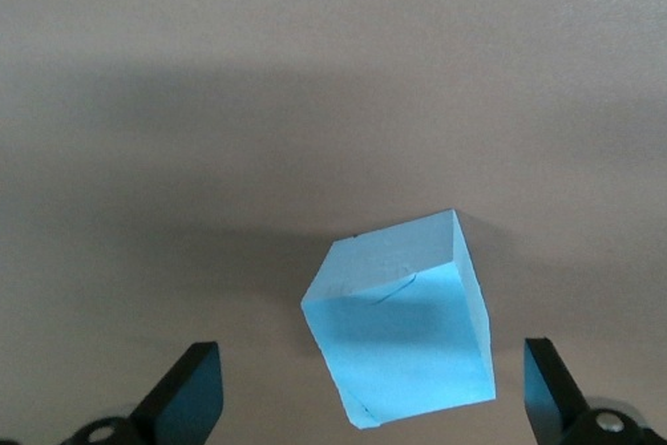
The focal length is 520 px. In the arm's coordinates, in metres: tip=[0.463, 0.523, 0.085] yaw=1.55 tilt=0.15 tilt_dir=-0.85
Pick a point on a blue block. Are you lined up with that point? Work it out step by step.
Blue block: pixel (401, 336)
Going straight down, the gripper lands at: (383, 315)
Offset right in the picture ≈ 0.006 m
Offset up in the picture ≈ -0.008 m
Picture right, in the arm's axes = (cos(yaw), sin(yaw)) = (cos(1.55), sin(1.55)) = (0.021, 1.000)
Picture up, in the arm's axes = (-sin(yaw), cos(yaw)) = (-1.000, 0.021)
Move = offset right × picture right + offset up × picture up = 0.006 × (0.021, 1.000) + (-0.008) × (-1.000, 0.021) = (0.008, 0.006) m
New position = tip + move = (0.463, 0.523) + (0.008, 0.006) = (0.471, 0.529) m
Distance to move = √(0.008² + 0.006²) = 0.010 m
Lined up (within 0.02 m)? 0.010 < 0.02, so yes
